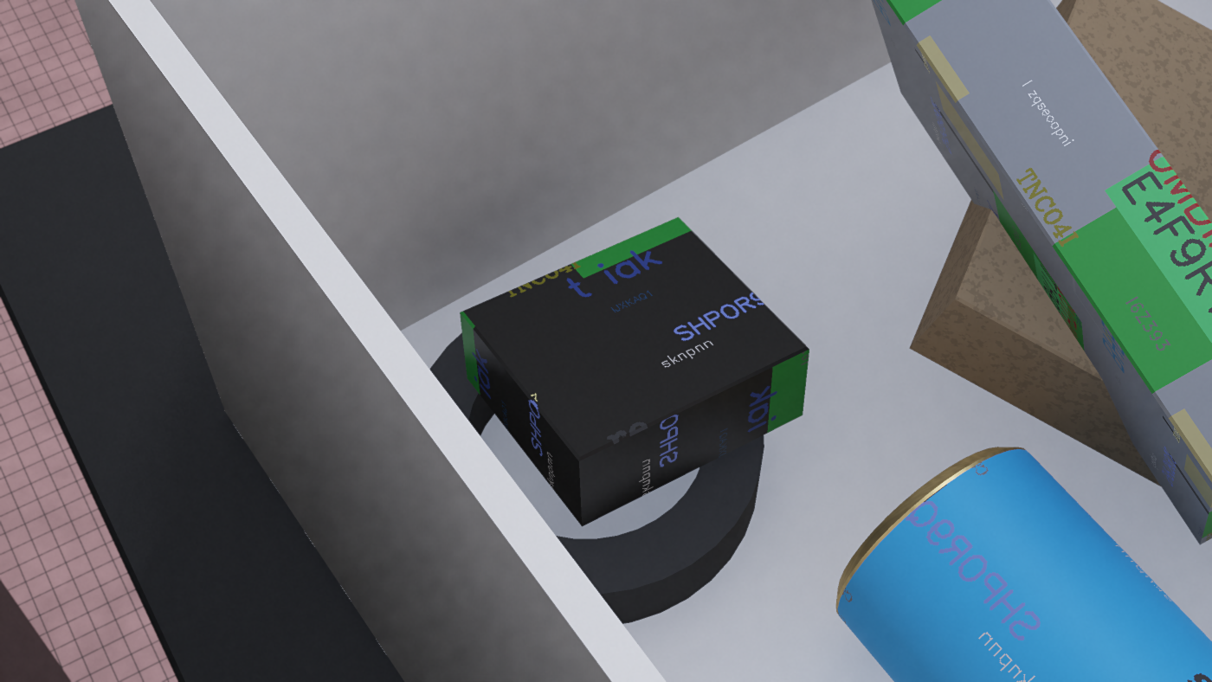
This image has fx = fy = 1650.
Seen from the camera, which is farther off, pixel (x=90, y=144) or the box @ (x=633, y=367)?
Options: the box @ (x=633, y=367) | pixel (x=90, y=144)
pixel (x=90, y=144)
Seen from the camera, which is farther off, pixel (x=713, y=465) or pixel (x=1070, y=273)?
Options: pixel (x=713, y=465) | pixel (x=1070, y=273)
pixel (x=713, y=465)
Seen from the camera, which is farther off, pixel (x=312, y=311) or pixel (x=535, y=404)?
Options: pixel (x=312, y=311) | pixel (x=535, y=404)
pixel (x=535, y=404)
